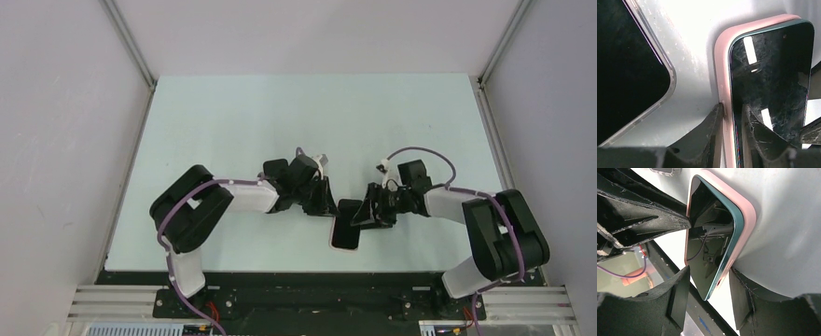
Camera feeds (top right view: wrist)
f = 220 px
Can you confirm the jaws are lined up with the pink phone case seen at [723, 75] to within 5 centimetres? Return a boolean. True
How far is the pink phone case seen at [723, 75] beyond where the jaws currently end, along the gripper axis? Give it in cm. Approximately 0.8 centimetres
